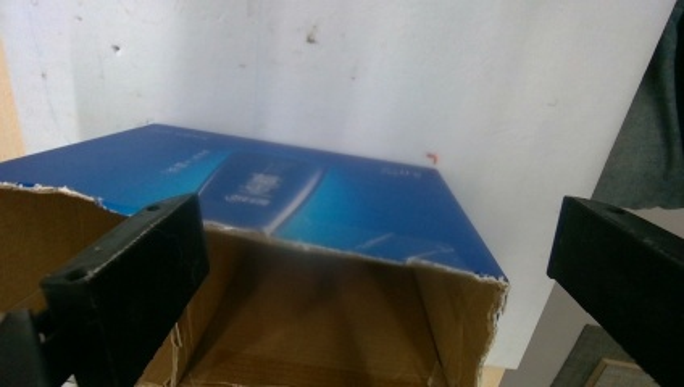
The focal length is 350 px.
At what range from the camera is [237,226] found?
150 mm

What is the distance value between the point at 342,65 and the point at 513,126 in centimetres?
14.7

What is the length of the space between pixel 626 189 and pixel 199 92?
0.451 m

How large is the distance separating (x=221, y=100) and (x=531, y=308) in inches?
13.86

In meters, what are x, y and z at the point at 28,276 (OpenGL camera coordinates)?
(-0.181, -0.048, -0.200)

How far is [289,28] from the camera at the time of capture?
265 millimetres

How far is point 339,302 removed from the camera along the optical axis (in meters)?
0.262

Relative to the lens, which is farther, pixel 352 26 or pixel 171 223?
pixel 352 26

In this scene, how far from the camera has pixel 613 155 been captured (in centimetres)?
37.2

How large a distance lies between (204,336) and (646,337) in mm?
211

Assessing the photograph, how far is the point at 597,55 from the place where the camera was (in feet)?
0.865

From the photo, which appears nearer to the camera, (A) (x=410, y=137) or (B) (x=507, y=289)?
(B) (x=507, y=289)

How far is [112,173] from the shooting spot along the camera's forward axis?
178mm

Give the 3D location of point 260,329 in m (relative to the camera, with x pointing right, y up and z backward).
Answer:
(-0.052, -0.087, -0.224)

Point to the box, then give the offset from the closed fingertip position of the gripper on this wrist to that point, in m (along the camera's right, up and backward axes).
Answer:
[339,212], offset (-0.011, -0.002, -0.069)

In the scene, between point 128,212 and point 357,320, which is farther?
point 357,320

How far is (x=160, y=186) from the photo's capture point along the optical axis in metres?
0.174

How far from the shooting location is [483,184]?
304 millimetres
